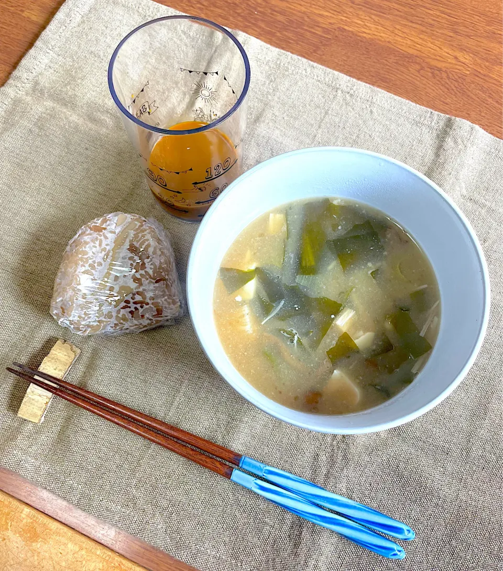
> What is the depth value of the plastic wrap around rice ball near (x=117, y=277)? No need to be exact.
331 mm
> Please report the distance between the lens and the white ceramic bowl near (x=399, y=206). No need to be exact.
312 mm
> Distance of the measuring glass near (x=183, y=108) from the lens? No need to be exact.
364 mm
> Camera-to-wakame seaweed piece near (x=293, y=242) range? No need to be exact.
323 mm
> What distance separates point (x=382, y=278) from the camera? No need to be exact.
317 mm
